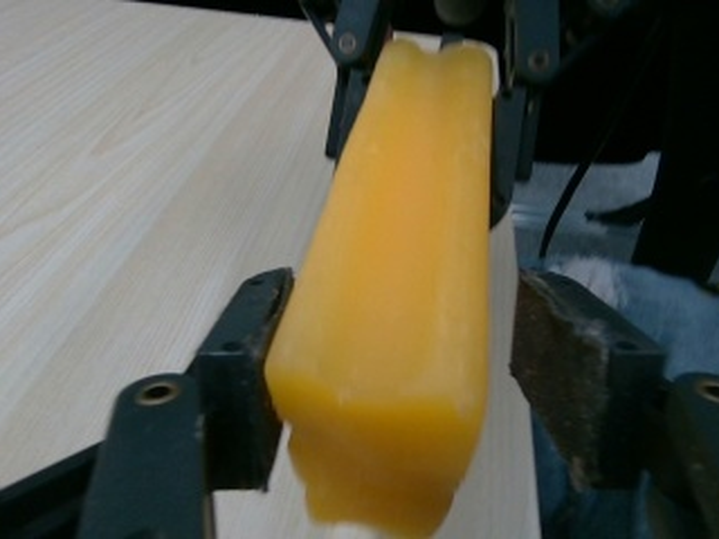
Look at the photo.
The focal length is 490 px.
depth offset pixel (34, 64) relative to pixel (499, 187) ... 25.6 cm
pixel (378, 151) vs pixel (315, 311) nearer camera ... pixel (315, 311)
distance from camera to pixel (160, 115) ... 34.6 cm
pixel (52, 257) distance to camera ... 23.8 cm
depth reading for pixel (144, 248) ... 24.7 cm
3D dist pixel (378, 151) to pixel (34, 64) ... 41.9 cm
